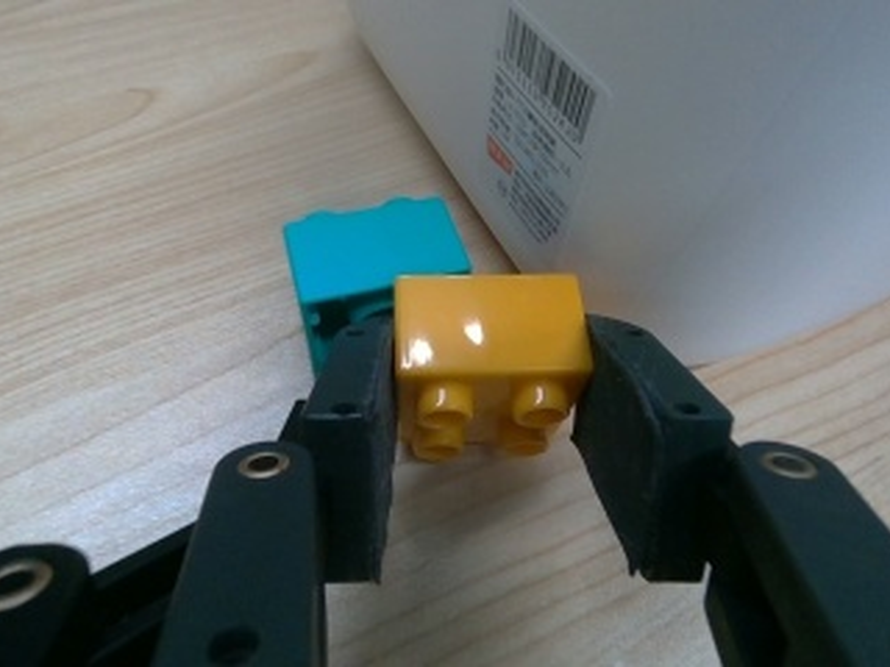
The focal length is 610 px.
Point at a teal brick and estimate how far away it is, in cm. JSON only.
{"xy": [376, 257], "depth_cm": 11.0}
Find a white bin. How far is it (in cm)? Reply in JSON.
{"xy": [743, 137], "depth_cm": 7.6}
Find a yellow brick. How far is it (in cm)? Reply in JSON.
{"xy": [493, 346], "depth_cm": 8.6}
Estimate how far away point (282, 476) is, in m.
0.07
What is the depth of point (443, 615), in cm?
10.7
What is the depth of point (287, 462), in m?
0.07
